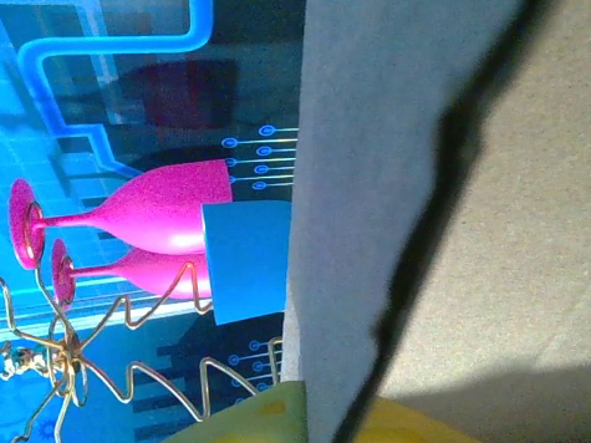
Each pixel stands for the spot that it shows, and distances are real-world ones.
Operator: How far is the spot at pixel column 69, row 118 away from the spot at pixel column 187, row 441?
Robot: They're about 445 mm apart.
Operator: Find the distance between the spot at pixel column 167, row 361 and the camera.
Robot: I'd estimate 827 mm.
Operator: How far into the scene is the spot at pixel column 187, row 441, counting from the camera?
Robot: Around 69 mm.
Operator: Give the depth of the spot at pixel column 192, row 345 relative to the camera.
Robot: 845 mm, roughly.
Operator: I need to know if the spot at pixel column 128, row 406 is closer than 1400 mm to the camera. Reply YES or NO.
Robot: YES
